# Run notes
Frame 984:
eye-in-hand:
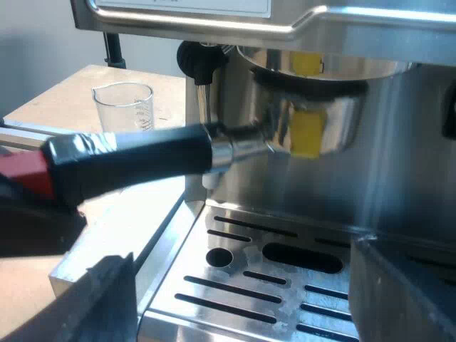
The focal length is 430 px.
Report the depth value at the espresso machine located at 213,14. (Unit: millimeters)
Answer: 160 mm
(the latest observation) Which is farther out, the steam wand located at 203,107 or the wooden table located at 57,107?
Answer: the wooden table
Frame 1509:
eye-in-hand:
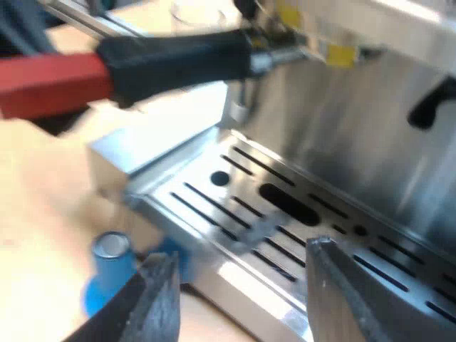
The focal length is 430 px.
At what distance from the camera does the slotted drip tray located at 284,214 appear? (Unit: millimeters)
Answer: 331 mm
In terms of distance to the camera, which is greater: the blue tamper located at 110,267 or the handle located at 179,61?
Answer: the blue tamper
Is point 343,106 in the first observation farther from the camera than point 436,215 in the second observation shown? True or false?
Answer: false
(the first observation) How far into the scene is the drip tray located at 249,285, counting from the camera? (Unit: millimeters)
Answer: 287 mm
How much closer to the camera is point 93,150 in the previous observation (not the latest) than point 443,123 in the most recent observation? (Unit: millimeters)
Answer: 90 mm
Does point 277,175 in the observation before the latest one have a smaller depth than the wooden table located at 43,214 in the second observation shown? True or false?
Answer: true
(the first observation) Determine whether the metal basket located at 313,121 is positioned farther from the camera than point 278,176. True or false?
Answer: false
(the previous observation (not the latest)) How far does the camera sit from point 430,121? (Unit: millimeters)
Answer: 273 mm
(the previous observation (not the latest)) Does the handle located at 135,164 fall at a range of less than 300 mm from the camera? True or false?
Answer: true
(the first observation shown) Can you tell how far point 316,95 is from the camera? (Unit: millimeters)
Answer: 199 mm
